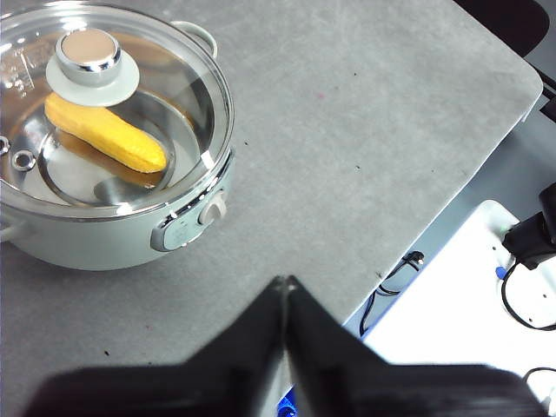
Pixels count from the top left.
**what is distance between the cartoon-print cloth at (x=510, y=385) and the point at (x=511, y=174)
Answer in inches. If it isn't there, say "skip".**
skip

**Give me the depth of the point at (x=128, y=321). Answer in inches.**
16 in.

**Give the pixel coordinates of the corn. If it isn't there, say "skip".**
(x=106, y=133)

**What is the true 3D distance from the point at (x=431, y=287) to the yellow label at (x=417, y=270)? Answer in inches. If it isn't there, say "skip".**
skip

